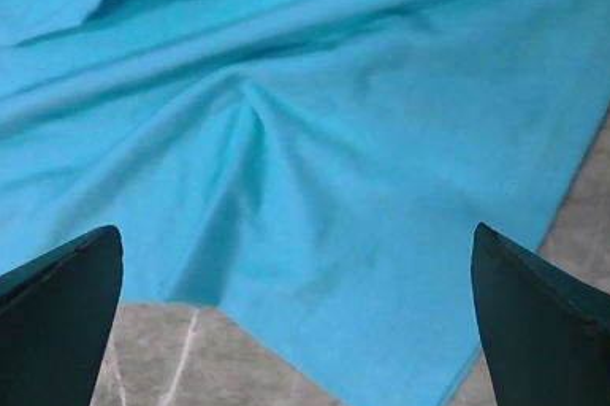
| range to the cloth at x=290, y=35 from gripper tips (centimeters) | 10.7 |
